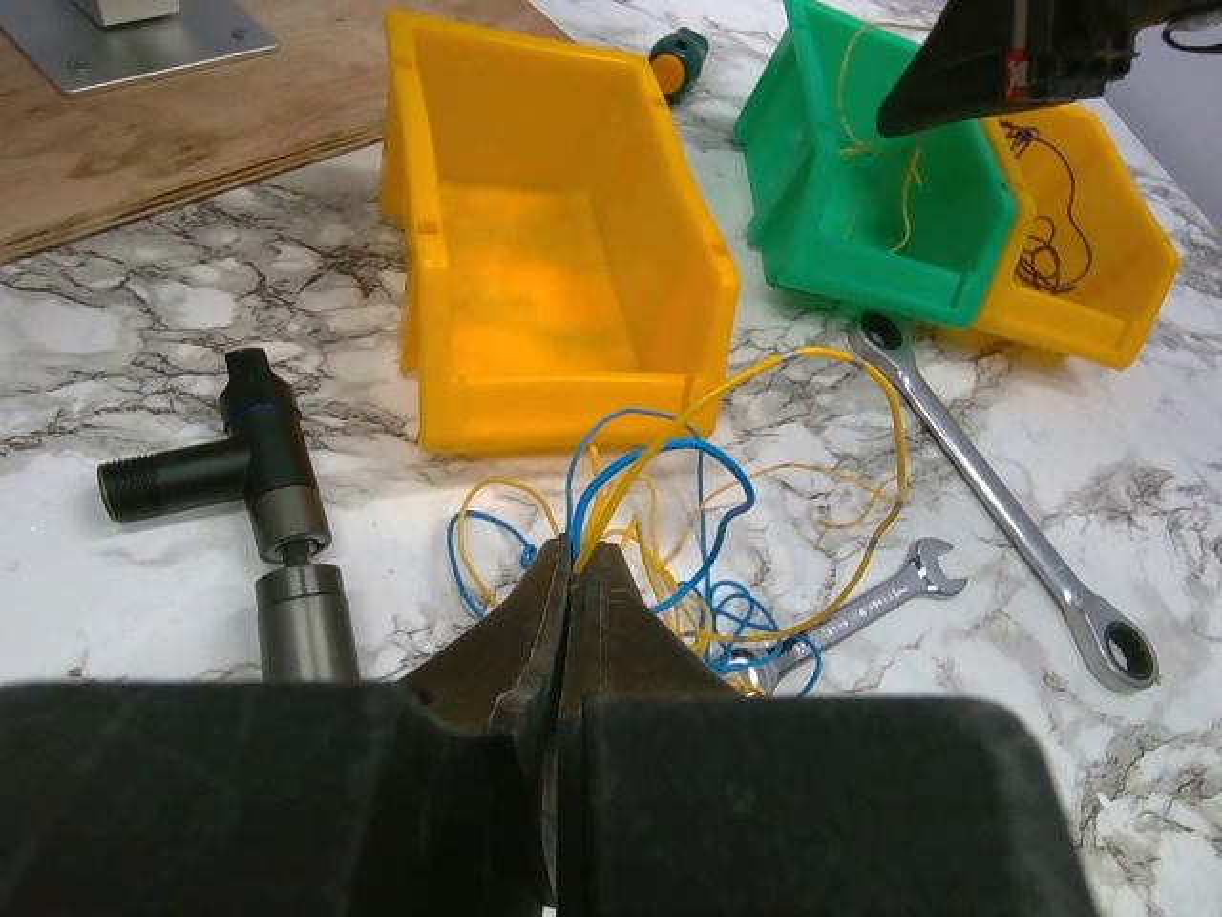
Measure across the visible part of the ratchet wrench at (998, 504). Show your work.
Actual size ≈ 22.5 cm
Endpoints: (855, 323), (1144, 688)
Size in pixels = sqrt((1144 - 855)^2 + (688 - 323)^2) = 466 px
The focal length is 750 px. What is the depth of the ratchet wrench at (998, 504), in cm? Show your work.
Depth = focal length * actual size / size in pixels = 750 * 22.5 / 466 = 36.2 cm
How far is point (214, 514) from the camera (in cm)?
25.7
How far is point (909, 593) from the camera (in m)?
0.337
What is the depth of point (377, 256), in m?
0.337
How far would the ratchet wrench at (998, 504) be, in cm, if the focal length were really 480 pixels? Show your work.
Depth = focal length * actual size / size in pixels = 480 * 22.5 / 466 = 23.2 cm
